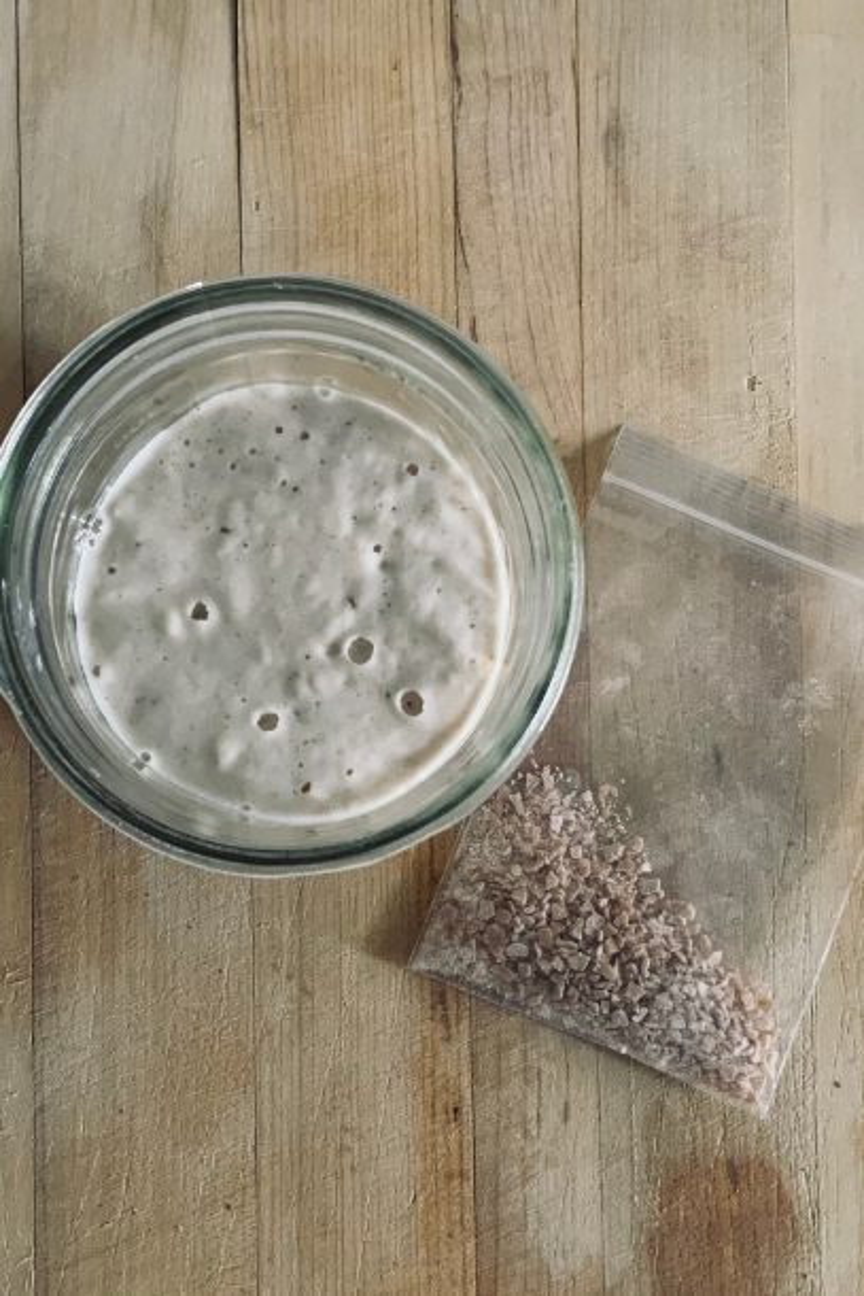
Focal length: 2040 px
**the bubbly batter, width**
8.5 cm

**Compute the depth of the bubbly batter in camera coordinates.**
40.1 cm

